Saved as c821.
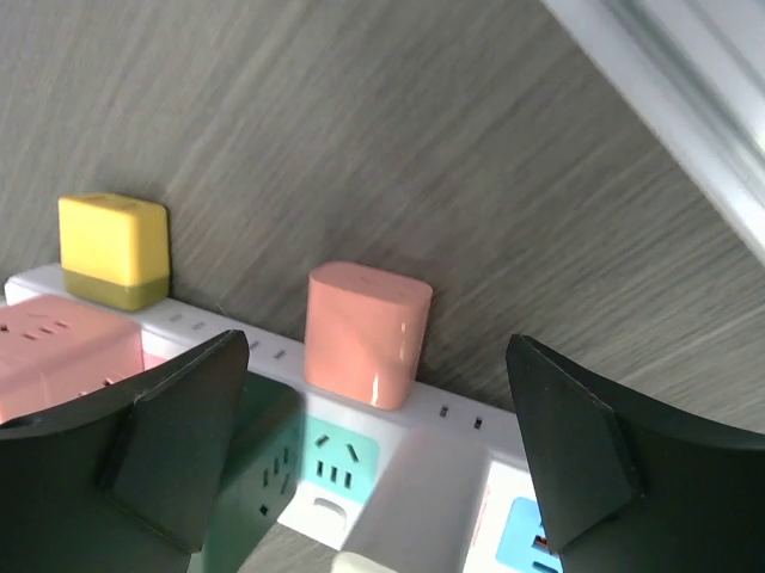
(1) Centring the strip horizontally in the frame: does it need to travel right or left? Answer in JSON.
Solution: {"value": "left"}
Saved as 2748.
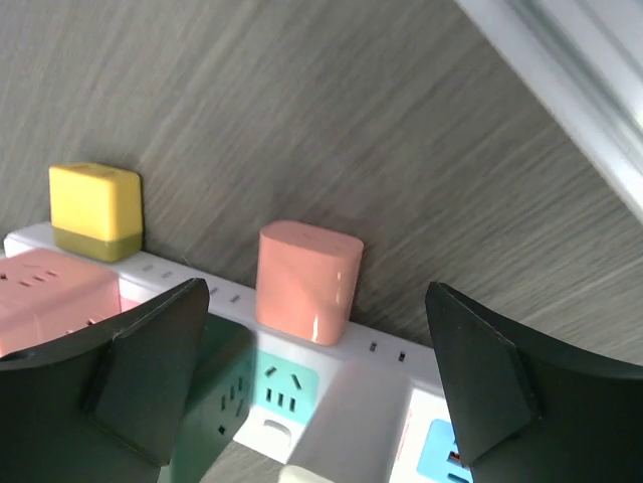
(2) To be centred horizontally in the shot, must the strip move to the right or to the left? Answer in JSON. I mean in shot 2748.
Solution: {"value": "left"}
